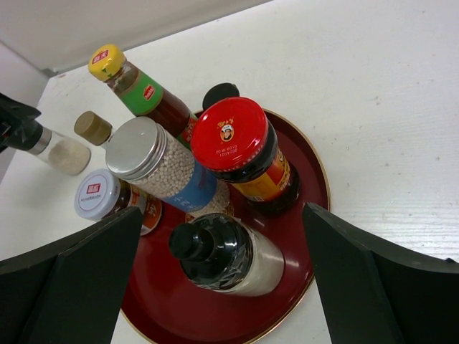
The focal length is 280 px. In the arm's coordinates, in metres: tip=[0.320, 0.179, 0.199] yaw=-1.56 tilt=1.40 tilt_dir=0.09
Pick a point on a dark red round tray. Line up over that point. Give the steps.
Dark red round tray: pixel (169, 311)
Where the gripper would land: (301, 267)
Error right in the picture: about -0.159 m
Error up in the picture: about -0.034 m
Picture right, in the arm's axes = (cos(yaw), sin(yaw)) = (cos(-1.56), sin(-1.56)) = (0.011, -1.000)
Picture up, in the arm's axes = (-sin(yaw), cos(yaw)) = (1.000, 0.011)
Move = error right * picture right + error up * picture up = -0.159 * (0.011, -1.000) + (-0.034) * (1.000, 0.011) = (-0.036, 0.159) m
New position = tip + move = (0.320, 0.179) + (-0.036, 0.159) = (0.284, 0.338) m
Distance to move = sqrt((-0.036)^2 + 0.159^2) = 0.163 m
Lined up before the move (within 0.02 m)? 0.163 >= 0.02, so no
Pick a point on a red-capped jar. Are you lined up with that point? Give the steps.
Red-capped jar: pixel (234, 137)
Where the gripper would land: (301, 267)
Error right in the picture: about -0.007 m
Error up in the picture: about 0.074 m
Picture right, in the arm's axes = (cos(yaw), sin(yaw)) = (cos(-1.56), sin(-1.56)) = (0.011, -1.000)
Picture up, in the arm's axes = (-sin(yaw), cos(yaw)) = (1.000, 0.011)
Move = error right * picture right + error up * picture up = -0.007 * (0.011, -1.000) + 0.074 * (1.000, 0.011) = (0.074, 0.008) m
New position = tip + move = (0.320, 0.179) + (0.074, 0.008) = (0.394, 0.187) m
Distance to move = sqrt(0.074^2 + 0.008^2) = 0.074 m
Lined up (within 0.02 m)? 0.074 >= 0.02, so no
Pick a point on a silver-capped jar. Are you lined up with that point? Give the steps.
Silver-capped jar: pixel (144, 155)
Where the gripper would land: (301, 267)
Error right in the picture: about -0.082 m
Error up in the picture: about 0.071 m
Picture right, in the arm's axes = (cos(yaw), sin(yaw)) = (cos(-1.56), sin(-1.56)) = (0.011, -1.000)
Picture up, in the arm's axes = (-sin(yaw), cos(yaw)) = (1.000, 0.011)
Move = error right * picture right + error up * picture up = -0.082 * (0.011, -1.000) + 0.071 * (1.000, 0.011) = (0.070, 0.083) m
New position = tip + move = (0.320, 0.179) + (0.070, 0.083) = (0.390, 0.262) m
Distance to move = sqrt(0.070^2 + 0.083^2) = 0.109 m
Lined up (within 0.02 m)? 0.109 >= 0.02, so no
